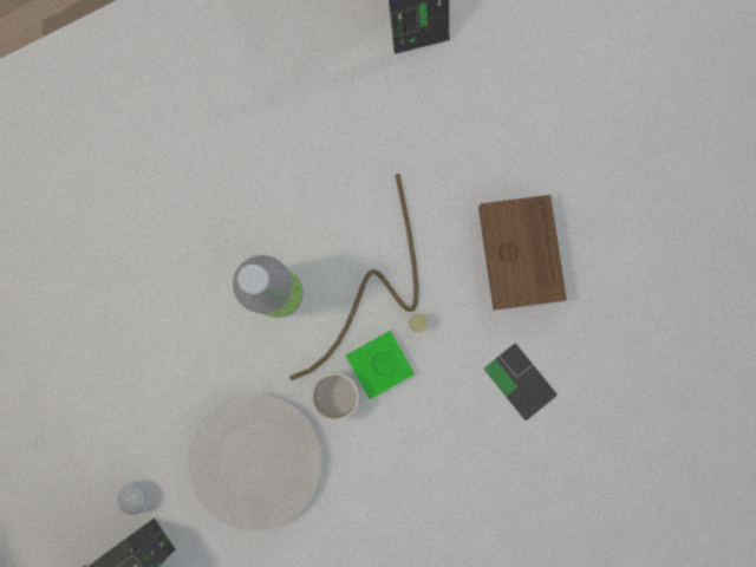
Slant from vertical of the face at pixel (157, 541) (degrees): 0
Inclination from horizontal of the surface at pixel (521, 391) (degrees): 0
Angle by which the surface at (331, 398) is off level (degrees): 0
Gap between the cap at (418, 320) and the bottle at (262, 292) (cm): 14.0
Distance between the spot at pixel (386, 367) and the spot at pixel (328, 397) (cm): 8.3
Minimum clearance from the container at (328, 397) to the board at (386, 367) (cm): 0.5
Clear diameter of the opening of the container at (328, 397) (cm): 5.3
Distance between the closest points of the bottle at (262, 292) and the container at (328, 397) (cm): 8.8
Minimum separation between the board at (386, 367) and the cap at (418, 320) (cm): 2.3
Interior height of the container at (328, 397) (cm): 3.8
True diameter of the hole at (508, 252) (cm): 2.6
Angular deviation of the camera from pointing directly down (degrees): 5
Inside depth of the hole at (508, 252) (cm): 0.6
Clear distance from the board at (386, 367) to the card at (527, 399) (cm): 8.9
